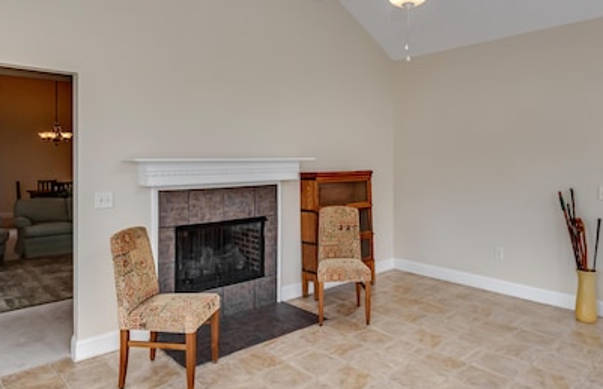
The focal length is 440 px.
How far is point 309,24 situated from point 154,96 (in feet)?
6.62

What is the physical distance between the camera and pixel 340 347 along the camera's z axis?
3563 mm

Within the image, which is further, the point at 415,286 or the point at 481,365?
the point at 415,286

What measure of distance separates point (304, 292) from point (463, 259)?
1937 mm

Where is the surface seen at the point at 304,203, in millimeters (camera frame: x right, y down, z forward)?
(44, 91, 4817)

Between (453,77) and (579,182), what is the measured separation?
6.01ft

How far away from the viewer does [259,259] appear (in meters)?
4.57

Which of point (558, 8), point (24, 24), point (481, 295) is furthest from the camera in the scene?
point (481, 295)

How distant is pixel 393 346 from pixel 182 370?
1619mm

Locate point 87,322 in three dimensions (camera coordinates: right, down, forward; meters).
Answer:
(-1.62, 0.97, 3.50)

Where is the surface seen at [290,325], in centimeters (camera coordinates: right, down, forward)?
(-8, 118, 405)

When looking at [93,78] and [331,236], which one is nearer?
[93,78]

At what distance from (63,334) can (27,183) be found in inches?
277

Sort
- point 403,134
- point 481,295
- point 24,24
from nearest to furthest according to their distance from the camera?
point 24,24, point 481,295, point 403,134

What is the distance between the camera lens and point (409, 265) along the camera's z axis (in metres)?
5.77

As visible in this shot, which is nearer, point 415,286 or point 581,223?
point 581,223

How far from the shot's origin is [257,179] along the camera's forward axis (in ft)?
14.0

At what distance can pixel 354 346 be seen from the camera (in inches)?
141

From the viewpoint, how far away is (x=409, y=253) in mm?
5765

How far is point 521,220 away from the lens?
4.58m

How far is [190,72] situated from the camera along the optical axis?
387 cm

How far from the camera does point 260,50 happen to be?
4374mm

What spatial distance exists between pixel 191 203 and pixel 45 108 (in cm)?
763
